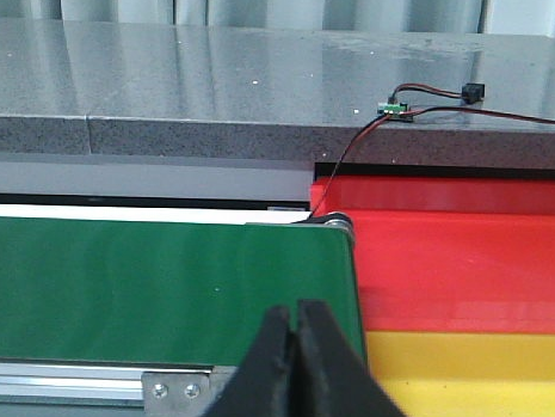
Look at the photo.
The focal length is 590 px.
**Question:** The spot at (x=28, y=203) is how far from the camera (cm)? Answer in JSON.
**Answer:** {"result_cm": 62.1}

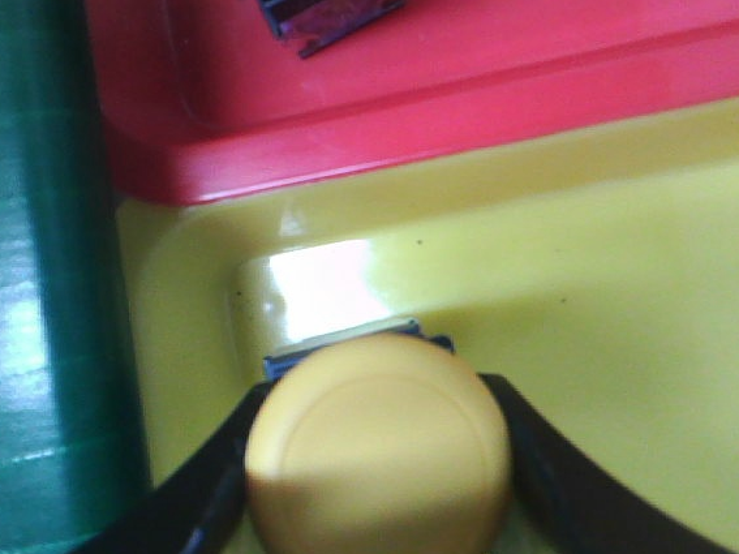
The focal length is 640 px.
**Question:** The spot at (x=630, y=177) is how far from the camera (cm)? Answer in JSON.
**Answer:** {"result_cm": 16.8}

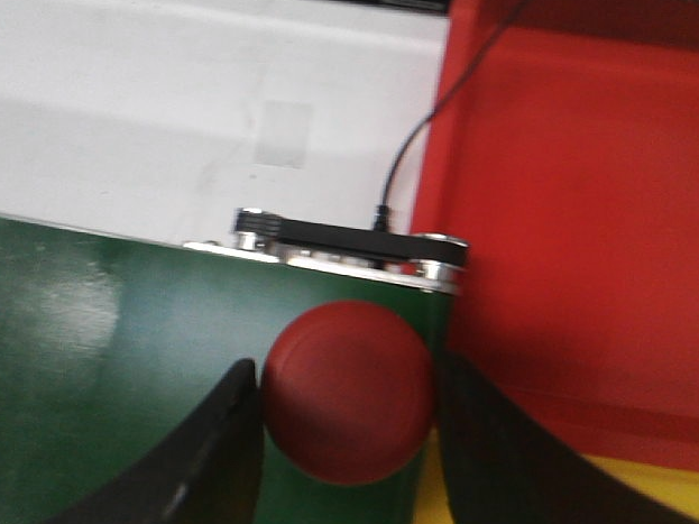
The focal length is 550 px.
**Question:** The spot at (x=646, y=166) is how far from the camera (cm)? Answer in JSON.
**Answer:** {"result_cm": 32.0}

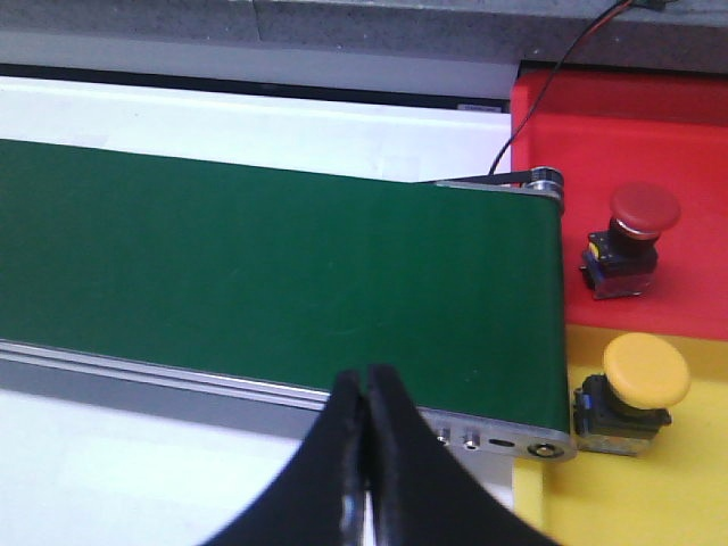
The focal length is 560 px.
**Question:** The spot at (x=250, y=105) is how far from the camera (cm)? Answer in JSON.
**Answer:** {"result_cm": 52.5}

